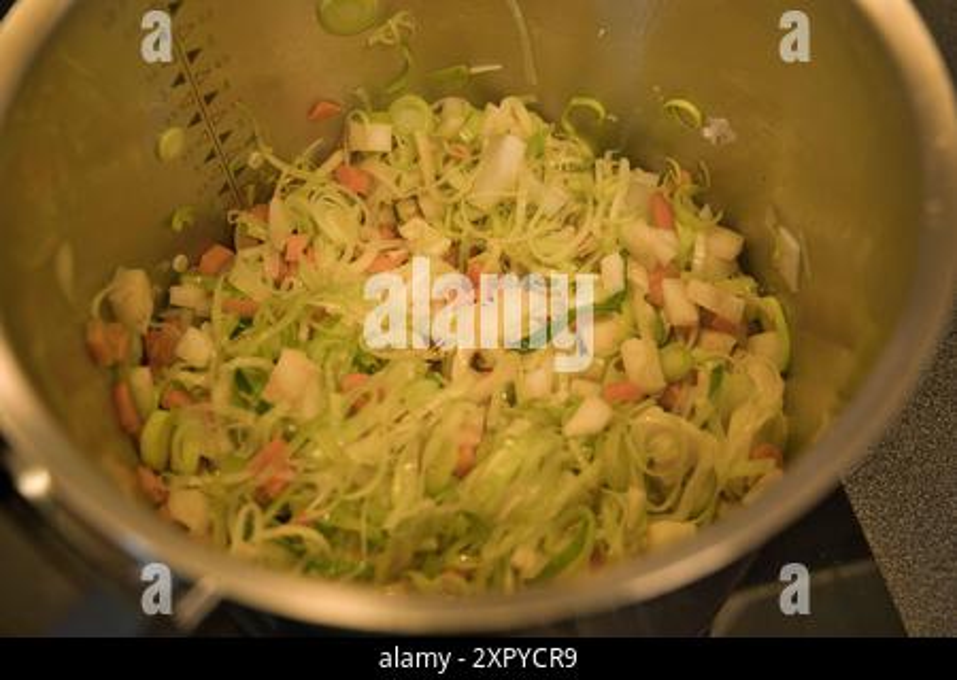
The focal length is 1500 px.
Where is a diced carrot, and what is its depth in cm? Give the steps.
Position in the image: (273, 470)
Edge pixels: (269, 500), (277, 440)
Apparent size = sqrt((277 - 269)**2 + (500 - 440)**2) = 61 px
Physical size ~ 1.8 cm
Distance = focal length * physical size / apparent size = 1500 * 1.8 / 61 = 44.3 cm
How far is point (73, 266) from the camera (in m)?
0.444
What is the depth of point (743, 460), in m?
0.456
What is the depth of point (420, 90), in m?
0.530
